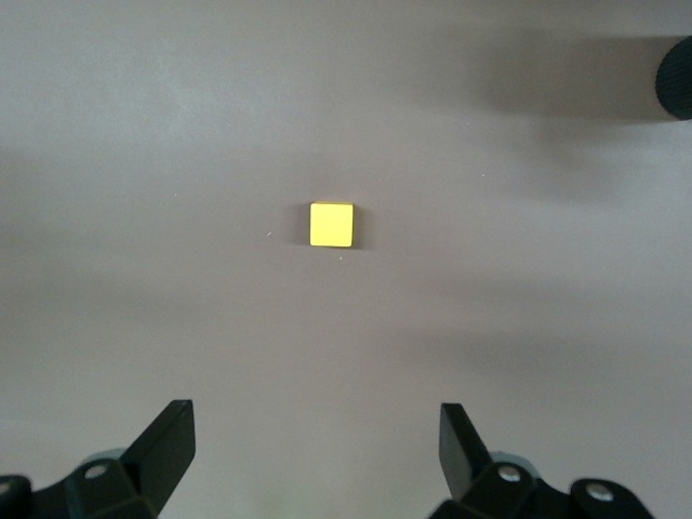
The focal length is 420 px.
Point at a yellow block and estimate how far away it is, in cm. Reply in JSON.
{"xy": [330, 216], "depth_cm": 49.5}
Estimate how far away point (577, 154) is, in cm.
51.7
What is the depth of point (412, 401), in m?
0.587
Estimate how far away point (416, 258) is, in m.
0.548
